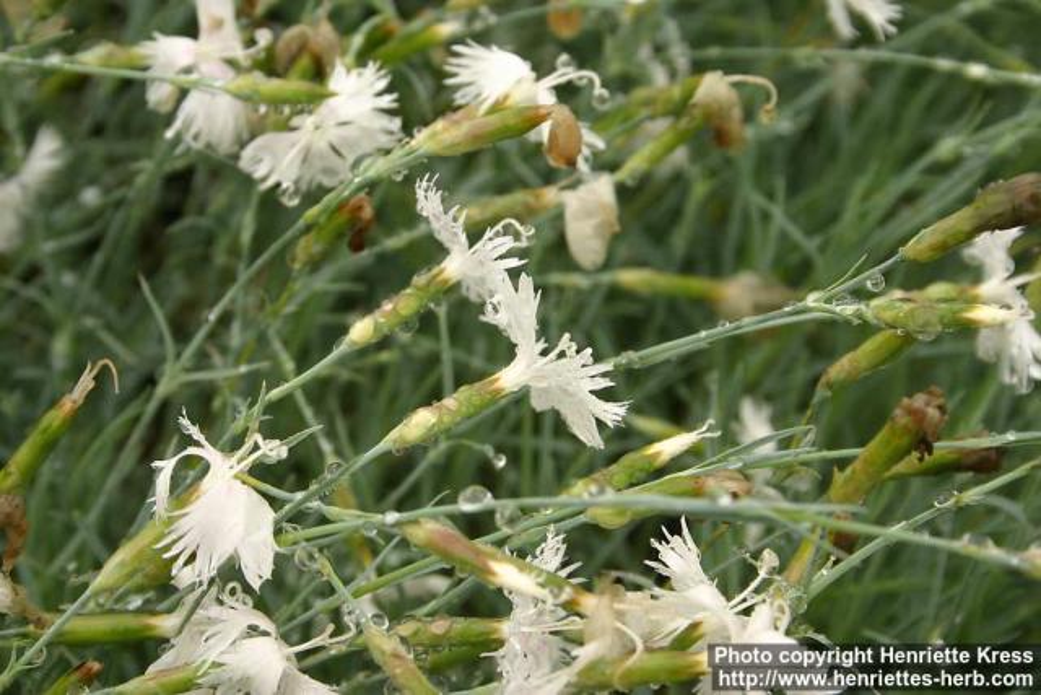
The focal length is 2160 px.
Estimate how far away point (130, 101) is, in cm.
46.2
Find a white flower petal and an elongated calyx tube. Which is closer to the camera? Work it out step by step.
White flower petal: at (485, 74), depth ≈ 34.6 cm
Elongated calyx tube: at (495, 565), depth ≈ 27.4 cm
Depths: 27.4 < 34.6
Answer: elongated calyx tube
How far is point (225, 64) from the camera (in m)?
0.361
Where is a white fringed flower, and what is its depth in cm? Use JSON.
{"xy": [218, 513], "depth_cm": 28.1}
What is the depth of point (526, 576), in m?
0.272
